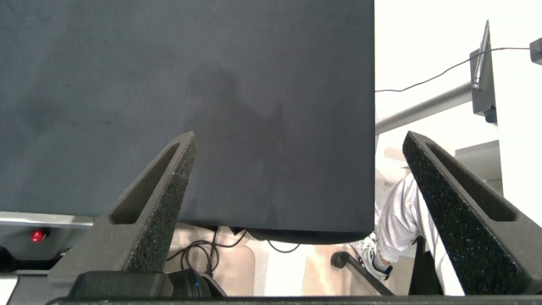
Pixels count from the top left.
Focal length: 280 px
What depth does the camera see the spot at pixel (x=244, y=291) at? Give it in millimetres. 1072 mm
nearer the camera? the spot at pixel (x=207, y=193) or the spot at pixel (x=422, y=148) the spot at pixel (x=422, y=148)
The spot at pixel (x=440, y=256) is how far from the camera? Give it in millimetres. 756 mm
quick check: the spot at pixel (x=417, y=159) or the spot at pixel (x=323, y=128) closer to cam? the spot at pixel (x=417, y=159)
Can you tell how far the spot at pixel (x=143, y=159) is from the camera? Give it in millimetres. 325 mm
